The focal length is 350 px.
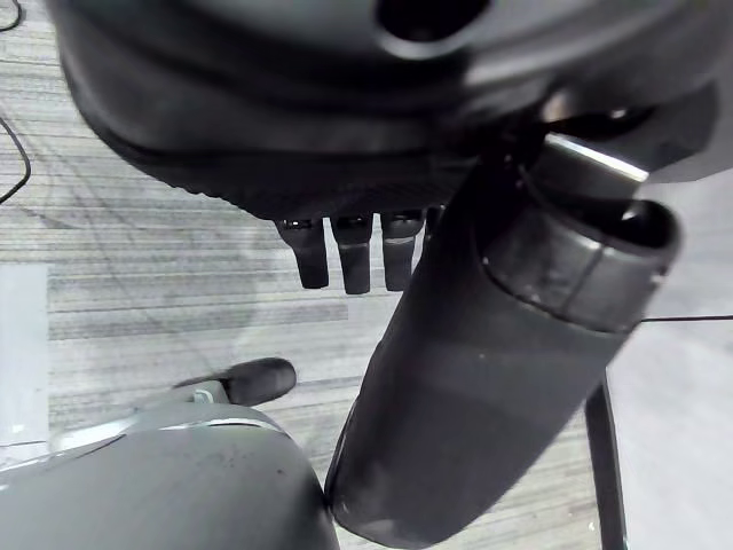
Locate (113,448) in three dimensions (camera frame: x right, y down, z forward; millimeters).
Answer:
(-95, 55, 122)

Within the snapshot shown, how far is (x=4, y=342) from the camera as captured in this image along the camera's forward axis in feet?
1.580

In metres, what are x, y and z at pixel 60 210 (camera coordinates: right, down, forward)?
(-0.473, -0.121, 0.505)

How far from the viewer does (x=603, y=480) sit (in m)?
0.740

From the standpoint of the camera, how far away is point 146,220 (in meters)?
0.536

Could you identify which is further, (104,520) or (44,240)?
(44,240)

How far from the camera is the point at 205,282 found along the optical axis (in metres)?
0.554

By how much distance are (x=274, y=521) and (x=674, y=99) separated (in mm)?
129

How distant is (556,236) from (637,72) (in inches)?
0.95

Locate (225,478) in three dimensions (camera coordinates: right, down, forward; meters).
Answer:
(-0.049, 0.058, 0.109)

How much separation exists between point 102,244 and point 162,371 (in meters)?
0.211

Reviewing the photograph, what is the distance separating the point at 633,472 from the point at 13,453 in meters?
1.033

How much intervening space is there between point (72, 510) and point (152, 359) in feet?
1.699

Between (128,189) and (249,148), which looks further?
(128,189)

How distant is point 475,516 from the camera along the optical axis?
0.066 meters

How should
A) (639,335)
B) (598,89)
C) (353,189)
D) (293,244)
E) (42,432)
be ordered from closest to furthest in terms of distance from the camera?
(598,89) < (353,189) < (293,244) < (42,432) < (639,335)

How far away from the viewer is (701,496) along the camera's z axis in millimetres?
560

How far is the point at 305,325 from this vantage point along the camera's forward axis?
1.948 ft

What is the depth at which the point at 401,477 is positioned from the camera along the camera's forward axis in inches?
2.56

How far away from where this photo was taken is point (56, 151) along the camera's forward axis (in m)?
0.504

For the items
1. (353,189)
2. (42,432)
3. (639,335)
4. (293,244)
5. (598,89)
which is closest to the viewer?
(598,89)

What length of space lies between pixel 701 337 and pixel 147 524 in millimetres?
739
